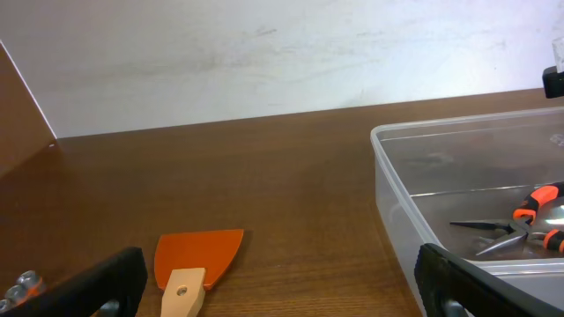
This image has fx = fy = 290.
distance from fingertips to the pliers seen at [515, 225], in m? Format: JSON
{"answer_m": 0.300}
